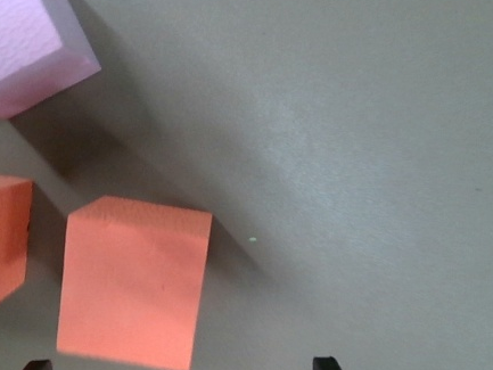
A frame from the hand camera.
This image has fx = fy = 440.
Can you tell how far the orange block near x=136, y=253 is from the camera? Report lengths in centimetres. Digits only.
=> 18.7
What gripper opening do I need for the orange block near x=136, y=253? Report lengths in centimetres. Digits only.
=> 5.9
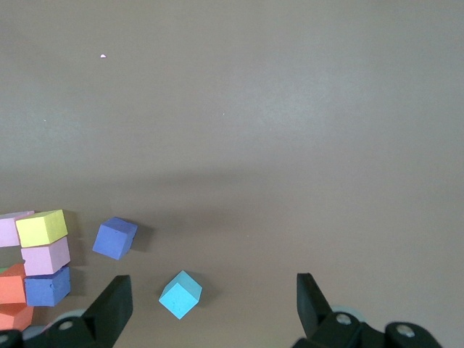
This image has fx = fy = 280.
Can you tell how far the purple block near x=46, y=259 is from the camera? Report lengths in centimetres. Digits only.
=> 57.3
What gripper opening do I need for the light-blue block near x=181, y=293? Report lengths in centimetres. Digits only.
=> 7.7
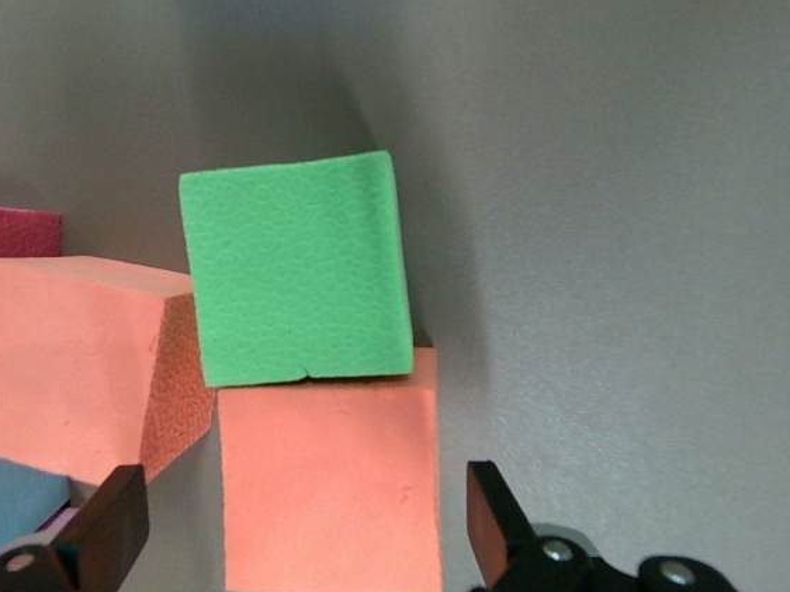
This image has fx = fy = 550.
Can you tell how far the pink block near x=329, y=464 is from the camera? Report lengths in centimetres. Digits only.
=> 14.6
What gripper opening do I need for the green block near x=294, y=246? Report lengths in centimetres. Digits only.
=> 5.5
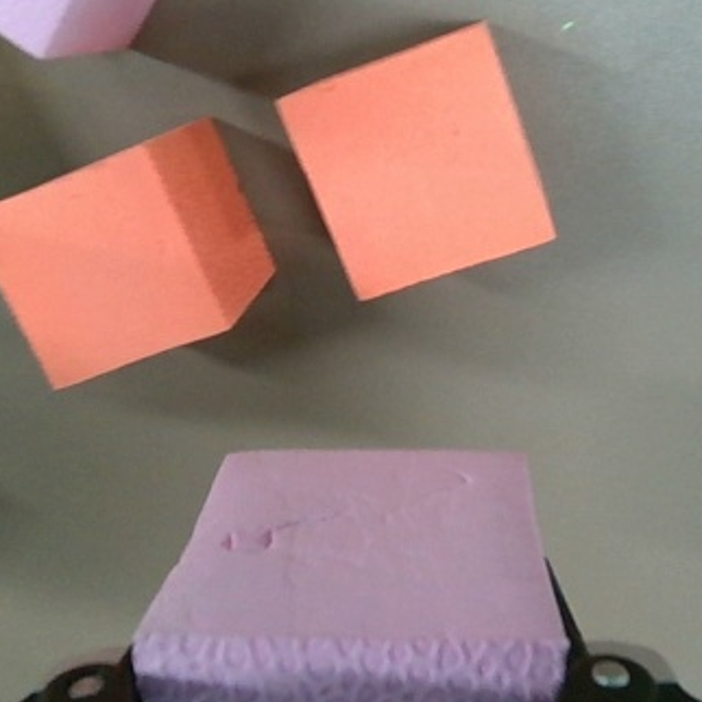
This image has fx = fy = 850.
Can you tell how far the orange block near x=413, y=149 is from the camera? Report lengths in centimetres. Digits only.
=> 23.3
